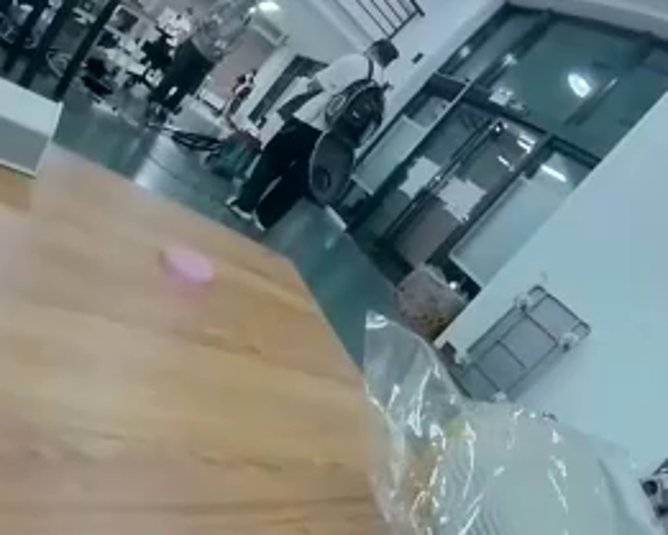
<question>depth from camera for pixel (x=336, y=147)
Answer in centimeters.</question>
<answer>Somewhere near 230.8cm.</answer>
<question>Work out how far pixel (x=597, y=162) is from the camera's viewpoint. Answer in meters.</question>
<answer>The depth is 3.343m.</answer>
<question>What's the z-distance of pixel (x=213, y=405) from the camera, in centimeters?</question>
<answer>I'd estimate 40.2cm.</answer>
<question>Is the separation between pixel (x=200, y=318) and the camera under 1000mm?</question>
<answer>yes</answer>
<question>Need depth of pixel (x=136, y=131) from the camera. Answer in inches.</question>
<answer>About 114.8in.</answer>
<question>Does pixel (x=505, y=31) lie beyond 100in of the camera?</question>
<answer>yes</answer>
